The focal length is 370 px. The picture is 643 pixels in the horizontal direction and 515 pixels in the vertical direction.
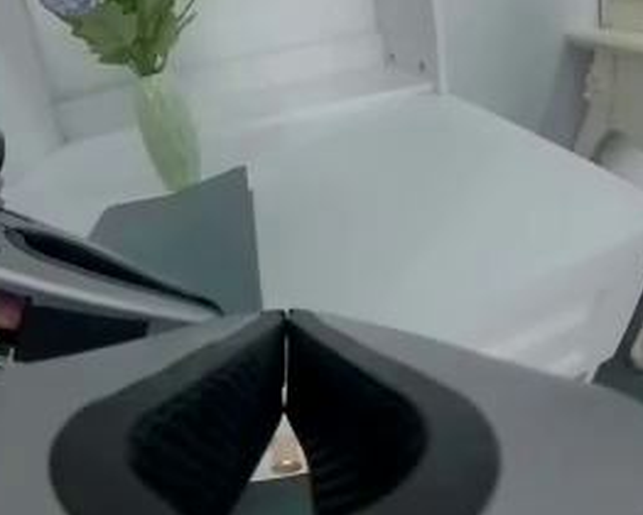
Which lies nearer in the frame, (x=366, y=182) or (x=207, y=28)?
(x=366, y=182)

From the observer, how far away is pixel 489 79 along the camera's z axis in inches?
30.26

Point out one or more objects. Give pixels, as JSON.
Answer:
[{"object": "notebook", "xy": [182, 229]}]

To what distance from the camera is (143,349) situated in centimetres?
8.8

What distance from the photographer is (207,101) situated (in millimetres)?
636

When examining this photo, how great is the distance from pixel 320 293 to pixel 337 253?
0.040 m

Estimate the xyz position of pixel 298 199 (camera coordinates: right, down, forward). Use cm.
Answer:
(-2.1, -5.2, 33.7)

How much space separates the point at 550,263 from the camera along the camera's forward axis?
0.231m

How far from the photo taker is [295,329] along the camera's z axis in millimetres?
109

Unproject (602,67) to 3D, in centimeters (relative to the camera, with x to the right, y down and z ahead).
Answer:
(69.6, -40.0, 70.5)

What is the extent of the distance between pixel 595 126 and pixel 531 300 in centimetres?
88.3

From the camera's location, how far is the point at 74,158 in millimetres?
539

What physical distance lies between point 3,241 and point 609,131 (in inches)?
43.42

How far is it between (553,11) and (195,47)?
2.796ft

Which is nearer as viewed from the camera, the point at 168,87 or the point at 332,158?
the point at 168,87

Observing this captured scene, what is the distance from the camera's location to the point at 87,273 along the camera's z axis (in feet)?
0.400

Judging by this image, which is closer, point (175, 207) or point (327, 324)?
point (327, 324)

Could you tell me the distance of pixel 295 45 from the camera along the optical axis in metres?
0.635
